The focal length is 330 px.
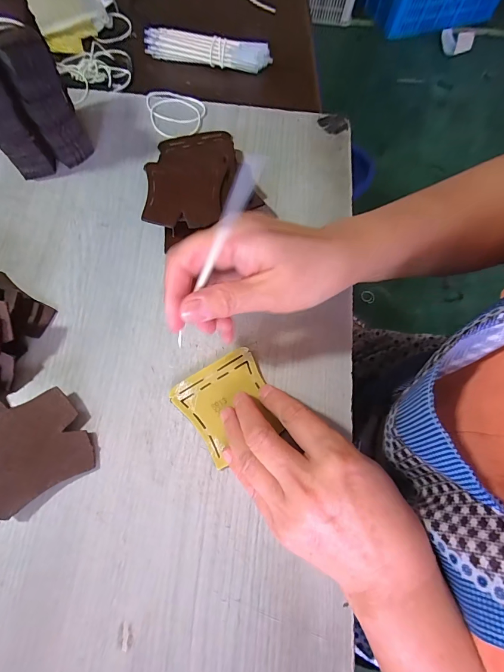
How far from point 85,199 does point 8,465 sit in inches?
10.26

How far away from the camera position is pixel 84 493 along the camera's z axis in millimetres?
223

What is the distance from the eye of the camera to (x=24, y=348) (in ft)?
0.865

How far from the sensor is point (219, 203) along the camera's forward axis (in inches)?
12.77

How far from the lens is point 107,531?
215 millimetres

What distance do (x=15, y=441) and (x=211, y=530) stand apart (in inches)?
6.26

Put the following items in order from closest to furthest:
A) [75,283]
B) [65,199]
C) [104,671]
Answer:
[104,671], [75,283], [65,199]

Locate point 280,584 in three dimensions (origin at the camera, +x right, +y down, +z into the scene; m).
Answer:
(0.019, 0.176, 0.211)

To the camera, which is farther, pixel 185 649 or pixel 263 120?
pixel 263 120

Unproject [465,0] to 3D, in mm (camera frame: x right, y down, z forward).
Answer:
(1071, -1678, 2123)

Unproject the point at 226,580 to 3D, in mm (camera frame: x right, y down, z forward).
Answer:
(-18, 174, 209)

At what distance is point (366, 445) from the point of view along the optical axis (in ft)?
1.140

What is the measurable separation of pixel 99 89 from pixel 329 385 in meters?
0.422

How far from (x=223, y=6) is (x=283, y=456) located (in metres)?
0.624

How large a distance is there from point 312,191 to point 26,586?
423mm

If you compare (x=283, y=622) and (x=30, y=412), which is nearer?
(x=283, y=622)

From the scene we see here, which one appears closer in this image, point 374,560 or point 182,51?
point 374,560

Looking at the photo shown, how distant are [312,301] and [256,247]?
0.180 ft

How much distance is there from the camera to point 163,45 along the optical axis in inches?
17.42

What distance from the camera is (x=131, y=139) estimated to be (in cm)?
38.3

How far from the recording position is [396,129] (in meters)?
1.757

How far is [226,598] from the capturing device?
20.4 centimetres

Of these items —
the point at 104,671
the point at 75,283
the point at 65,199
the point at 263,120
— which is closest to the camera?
the point at 104,671
